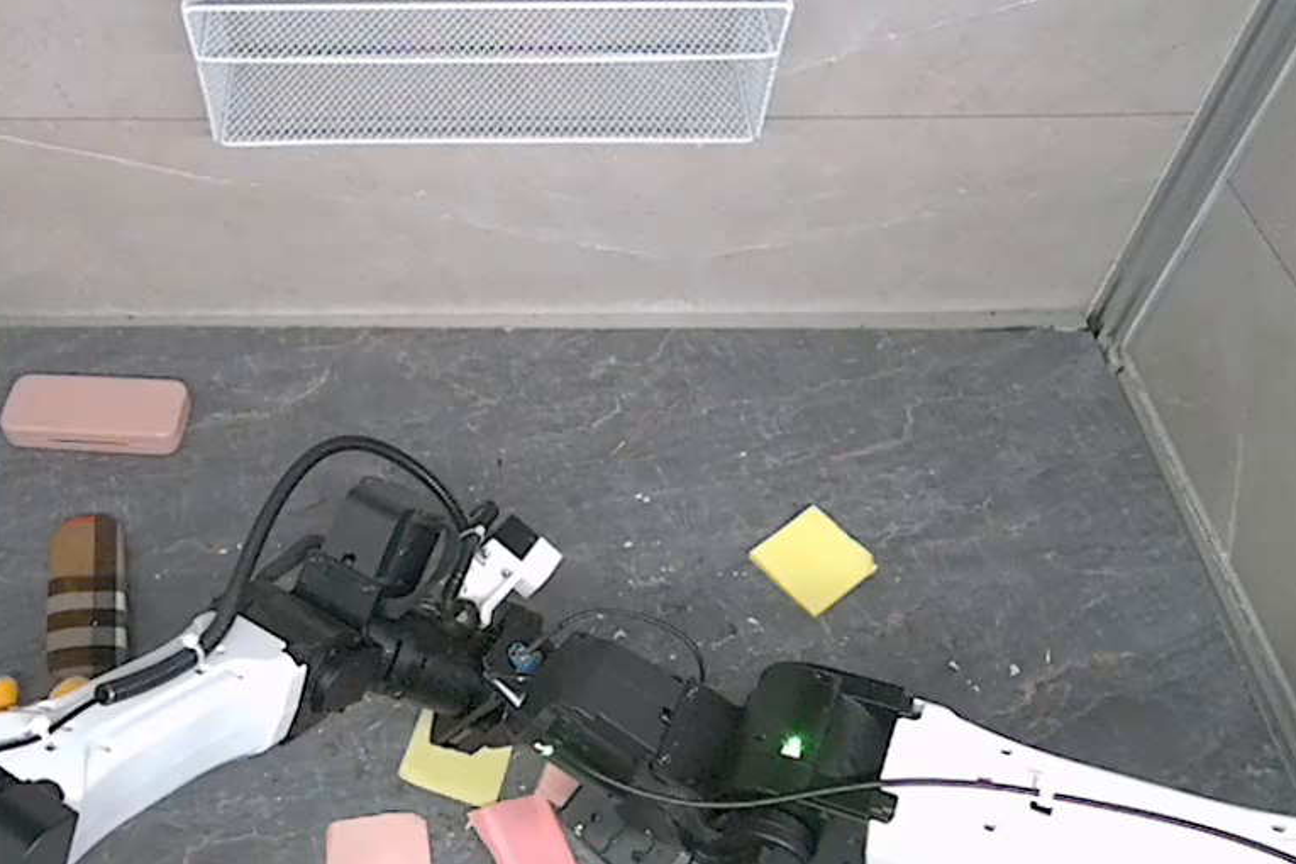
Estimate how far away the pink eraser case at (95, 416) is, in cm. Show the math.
Physical size ≈ 17.8 cm
Opposite edges: (0, 416), (190, 416)
Size in pixels = 190 − 0 = 190 px
Focal length ≈ 1230 px
Depth = focal length × physical size ÷ size in pixels = 1230 × 17.8 ÷ 190 = 115.2 cm
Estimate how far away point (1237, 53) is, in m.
1.035
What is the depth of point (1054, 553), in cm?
106.7
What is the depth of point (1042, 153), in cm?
111.9
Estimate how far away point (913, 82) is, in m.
1.068
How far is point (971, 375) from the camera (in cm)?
120.3
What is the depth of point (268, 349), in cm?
121.6
